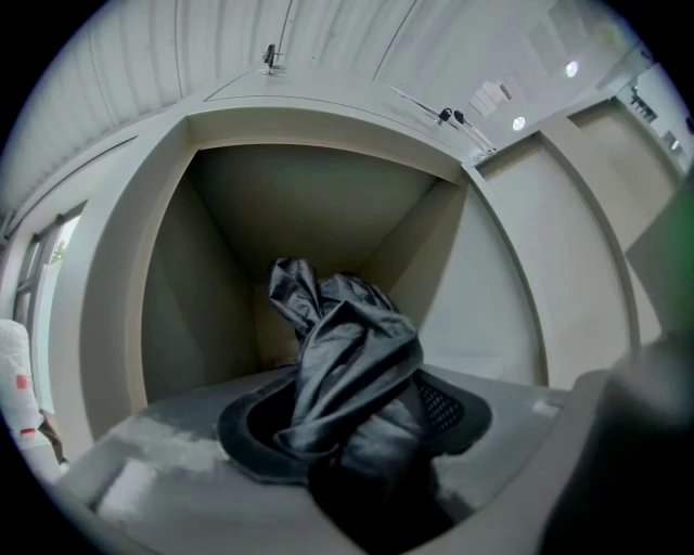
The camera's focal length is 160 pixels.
how far is the spot at pixel (398, 349) from the spot at pixel (420, 266) in real life
In cm, please.
Roughly 19.4 cm in a straight line.
how far is the spot at pixel (442, 222) from the spot at pixel (450, 146) in real life
In cm, please.
Roughly 9.7 cm in a straight line.
how far is the spot at pixel (446, 169) from the spot at pixel (325, 390) in real life
In cm, please.
Roughly 21.5 cm in a straight line.
what is distance of the spot at pixel (476, 310) to the camera
In cm, please.
Close to 16.3 cm.
What's nearer the camera in this picture, the spot at pixel (442, 222) or the spot at pixel (446, 169)?
Closer: the spot at pixel (446, 169)
Could you figure out which of the spot at pixel (450, 146) and the spot at pixel (325, 390) is farther away?
The spot at pixel (450, 146), it's more distant.
Distance from camera: which is greater, the spot at pixel (420, 266) or the spot at pixel (398, 349)?
The spot at pixel (420, 266) is further away.
